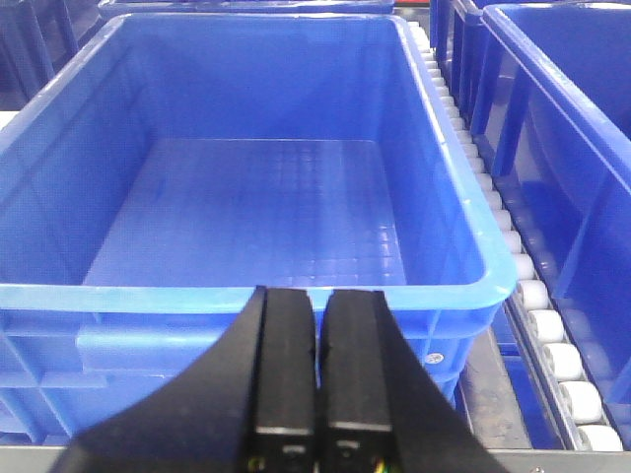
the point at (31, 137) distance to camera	359 mm
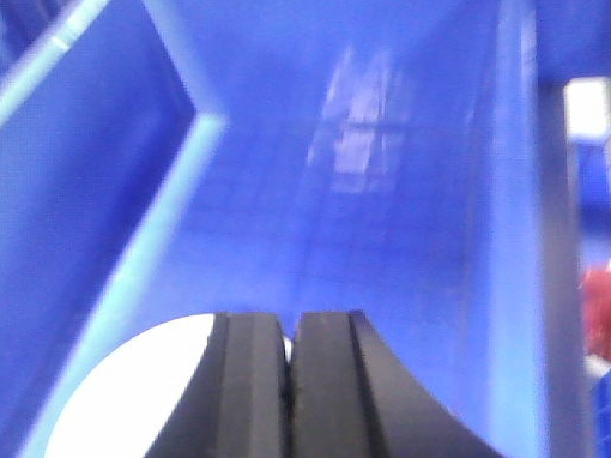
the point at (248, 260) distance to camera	508 mm
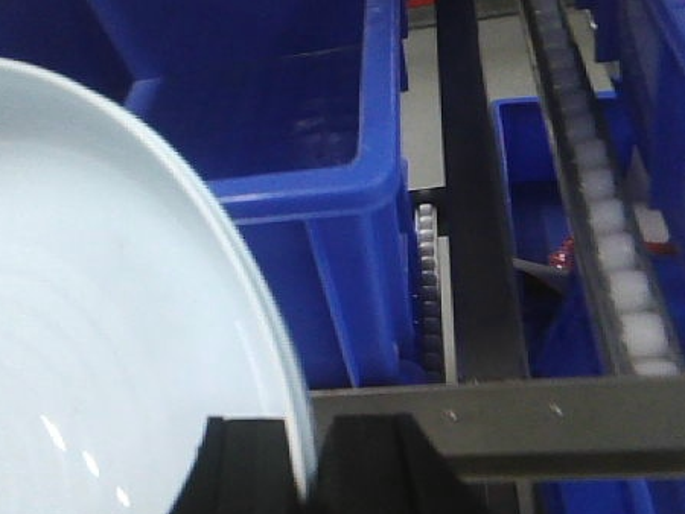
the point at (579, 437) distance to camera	436 mm
